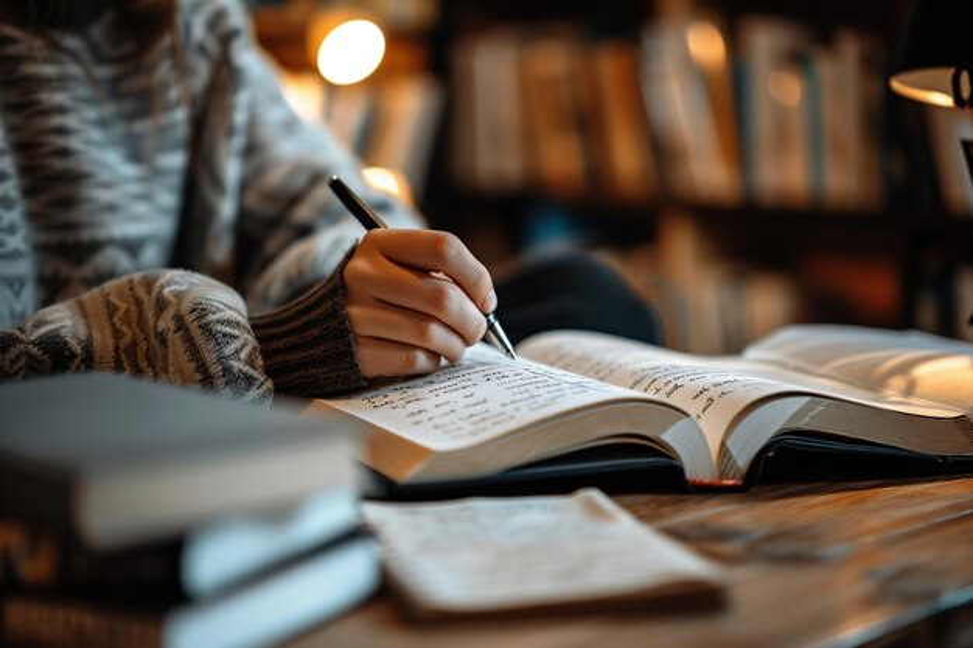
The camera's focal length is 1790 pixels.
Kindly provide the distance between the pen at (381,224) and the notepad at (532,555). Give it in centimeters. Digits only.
29.3
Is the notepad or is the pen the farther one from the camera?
pen
